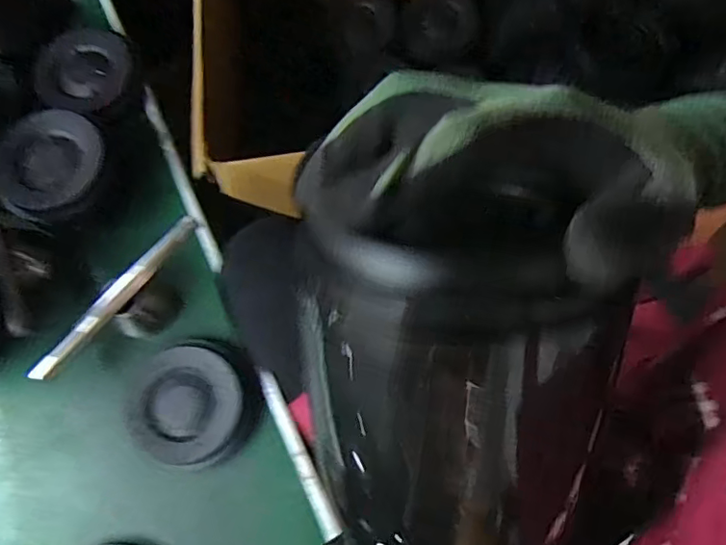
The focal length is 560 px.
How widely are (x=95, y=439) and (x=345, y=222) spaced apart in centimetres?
48.1

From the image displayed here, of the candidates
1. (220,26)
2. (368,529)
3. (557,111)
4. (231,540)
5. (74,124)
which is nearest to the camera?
(557,111)

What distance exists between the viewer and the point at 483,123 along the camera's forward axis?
188 mm

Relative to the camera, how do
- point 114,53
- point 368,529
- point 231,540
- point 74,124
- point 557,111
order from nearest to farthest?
point 557,111
point 368,529
point 231,540
point 74,124
point 114,53

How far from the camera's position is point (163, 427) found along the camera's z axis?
1.753 ft

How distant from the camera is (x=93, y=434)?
0.55 metres

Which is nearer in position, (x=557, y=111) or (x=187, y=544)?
(x=557, y=111)

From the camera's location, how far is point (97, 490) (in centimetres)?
53.6

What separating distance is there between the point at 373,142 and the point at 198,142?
465mm

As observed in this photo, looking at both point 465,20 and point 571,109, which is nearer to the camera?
point 571,109

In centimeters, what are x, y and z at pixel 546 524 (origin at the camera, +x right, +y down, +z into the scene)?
(9.1, 12.5, 27.9)

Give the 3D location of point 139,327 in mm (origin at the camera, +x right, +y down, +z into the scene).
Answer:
(-228, 56, 573)

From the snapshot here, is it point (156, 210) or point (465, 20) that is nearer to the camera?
point (156, 210)

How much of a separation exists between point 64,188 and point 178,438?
0.894 ft

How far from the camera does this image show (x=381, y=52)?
885mm

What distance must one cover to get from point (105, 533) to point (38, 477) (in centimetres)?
8.9

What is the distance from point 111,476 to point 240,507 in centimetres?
12.9

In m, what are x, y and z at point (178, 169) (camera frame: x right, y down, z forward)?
(-0.206, -0.114, 0.628)

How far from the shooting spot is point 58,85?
24.71 inches

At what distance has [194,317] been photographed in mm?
582

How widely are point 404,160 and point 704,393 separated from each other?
18.7 cm

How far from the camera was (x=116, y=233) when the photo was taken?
616mm

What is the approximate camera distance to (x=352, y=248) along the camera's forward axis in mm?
181
